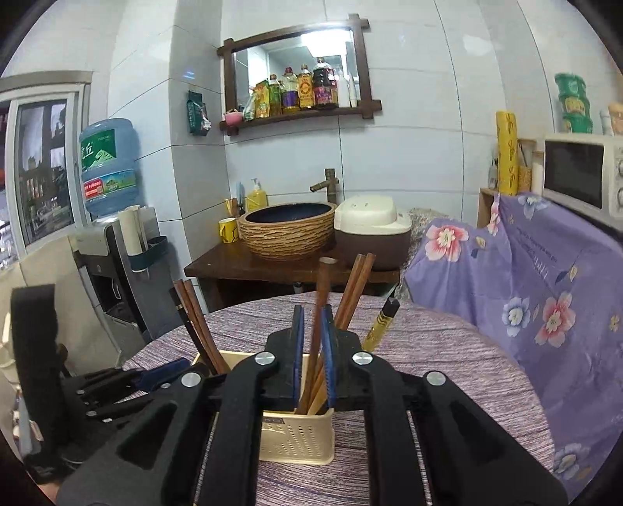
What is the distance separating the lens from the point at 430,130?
906 millimetres

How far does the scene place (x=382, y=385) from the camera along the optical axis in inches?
2.47

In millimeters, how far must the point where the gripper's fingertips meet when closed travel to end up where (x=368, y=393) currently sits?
68

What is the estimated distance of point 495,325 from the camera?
0.575 m

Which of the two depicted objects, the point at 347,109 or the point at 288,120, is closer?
the point at 347,109

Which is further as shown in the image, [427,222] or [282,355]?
[427,222]

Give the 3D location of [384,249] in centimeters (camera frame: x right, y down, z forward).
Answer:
(20.8, -0.5, 65.9)

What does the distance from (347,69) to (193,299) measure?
3.809 ft

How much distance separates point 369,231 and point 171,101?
0.896 m

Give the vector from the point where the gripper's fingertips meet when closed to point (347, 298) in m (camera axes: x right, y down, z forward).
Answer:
(0.031, 0.005, 0.077)

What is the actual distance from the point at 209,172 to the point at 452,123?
1180mm

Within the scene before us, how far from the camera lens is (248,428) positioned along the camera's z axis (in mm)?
47

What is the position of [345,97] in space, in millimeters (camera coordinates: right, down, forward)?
(144, -655, 862)

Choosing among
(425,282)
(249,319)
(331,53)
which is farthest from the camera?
(331,53)

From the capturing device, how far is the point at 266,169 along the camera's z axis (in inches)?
44.43

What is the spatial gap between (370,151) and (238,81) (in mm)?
791

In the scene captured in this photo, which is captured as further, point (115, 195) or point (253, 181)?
point (253, 181)

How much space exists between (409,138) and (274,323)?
96.6cm

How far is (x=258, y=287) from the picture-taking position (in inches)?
44.58

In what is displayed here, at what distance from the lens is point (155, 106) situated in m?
0.690

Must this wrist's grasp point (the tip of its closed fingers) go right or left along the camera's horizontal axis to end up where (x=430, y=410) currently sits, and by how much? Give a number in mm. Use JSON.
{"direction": "right", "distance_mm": 34}

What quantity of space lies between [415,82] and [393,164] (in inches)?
17.18

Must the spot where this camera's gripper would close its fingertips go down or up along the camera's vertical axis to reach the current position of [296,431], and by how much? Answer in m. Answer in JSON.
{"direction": "down", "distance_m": 0.120}

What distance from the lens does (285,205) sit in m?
1.066

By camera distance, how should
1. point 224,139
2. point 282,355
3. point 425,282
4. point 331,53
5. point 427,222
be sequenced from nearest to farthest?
point 282,355
point 425,282
point 427,222
point 331,53
point 224,139

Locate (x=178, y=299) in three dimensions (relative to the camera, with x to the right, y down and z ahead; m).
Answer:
(-0.135, 0.049, 0.213)

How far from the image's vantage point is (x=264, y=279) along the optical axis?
790 millimetres
